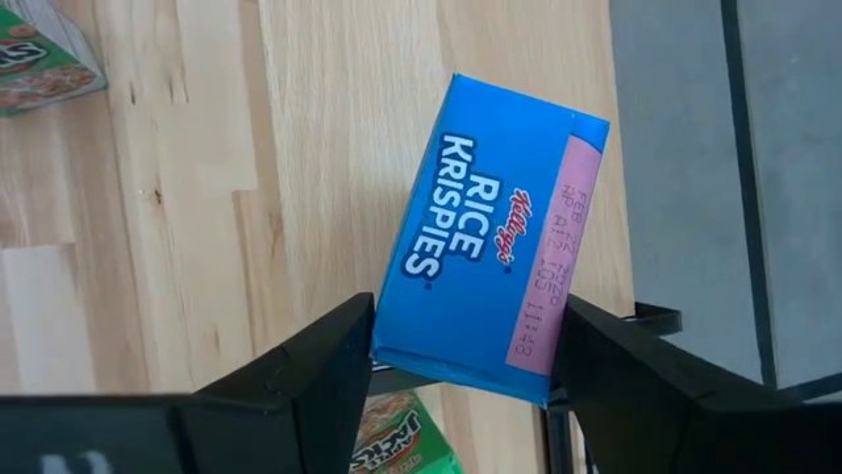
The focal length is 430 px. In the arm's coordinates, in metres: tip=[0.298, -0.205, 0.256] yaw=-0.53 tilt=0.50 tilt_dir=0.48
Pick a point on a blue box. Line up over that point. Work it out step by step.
Blue box: pixel (490, 290)
Where the gripper would land: (468, 313)
Gap right in the image ≈ 0.000 m
Gap up in the image ≈ 0.007 m
Image right, in the arm's axes = (cos(yaw), sin(yaw)) = (cos(-0.53), sin(-0.53)) = (0.863, -0.506)
Image up, in the arm's axes = (-sin(yaw), cos(yaw)) = (0.506, 0.863)
Move = gap right × image right + gap up × image up = 0.000 × (0.863, -0.506) + 0.007 × (0.506, 0.863) = (0.004, 0.006) m
New position = tip + move = (0.298, -0.205) + (0.004, 0.006) = (0.302, -0.199) m
Distance to move = √(0.004² + 0.006²) = 0.007 m
Lined up already (within 0.02 m)? 0.007 < 0.02, so yes
